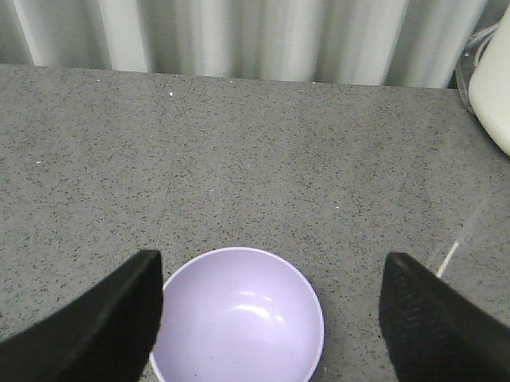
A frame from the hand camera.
How far is the bowl at column 242, row 329 from the end of the gripper fingers (cm)? Roughly is fine. Spell it out.
Answer: Twenty-seven centimetres
